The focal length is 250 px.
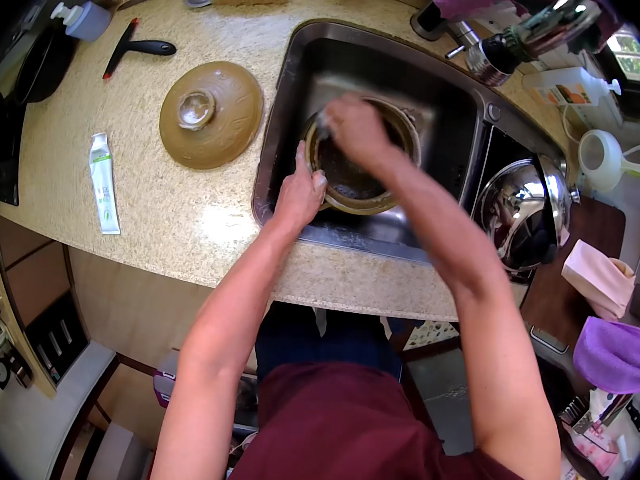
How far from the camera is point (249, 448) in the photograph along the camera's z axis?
17.3cm

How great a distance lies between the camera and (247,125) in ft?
1.024

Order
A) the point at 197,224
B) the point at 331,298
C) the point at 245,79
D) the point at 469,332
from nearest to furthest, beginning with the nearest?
the point at 469,332 → the point at 245,79 → the point at 197,224 → the point at 331,298

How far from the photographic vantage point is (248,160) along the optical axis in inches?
13.69

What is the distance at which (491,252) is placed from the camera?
9.33 inches

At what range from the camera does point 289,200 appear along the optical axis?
1.200ft

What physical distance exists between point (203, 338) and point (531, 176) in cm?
62.3

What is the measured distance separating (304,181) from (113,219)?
37.2 centimetres

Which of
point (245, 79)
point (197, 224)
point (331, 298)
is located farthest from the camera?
point (331, 298)

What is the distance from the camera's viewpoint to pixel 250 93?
29.6cm

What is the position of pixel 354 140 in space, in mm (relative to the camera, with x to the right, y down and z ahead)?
(48, -141, 329)

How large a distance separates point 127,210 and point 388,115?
1.655ft

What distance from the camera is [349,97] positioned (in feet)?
1.089

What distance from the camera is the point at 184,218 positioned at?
14.45 inches

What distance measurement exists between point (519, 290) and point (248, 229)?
0.645 metres

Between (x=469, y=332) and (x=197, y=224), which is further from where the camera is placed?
(x=197, y=224)

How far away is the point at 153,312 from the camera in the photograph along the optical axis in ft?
4.800

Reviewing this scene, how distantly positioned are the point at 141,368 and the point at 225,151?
2.312 meters

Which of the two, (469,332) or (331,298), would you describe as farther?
(331,298)

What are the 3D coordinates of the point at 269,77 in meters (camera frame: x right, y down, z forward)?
(-0.075, -0.244, 0.307)

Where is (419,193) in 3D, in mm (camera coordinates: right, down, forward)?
(124, -58, 286)

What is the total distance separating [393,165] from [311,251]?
187 mm
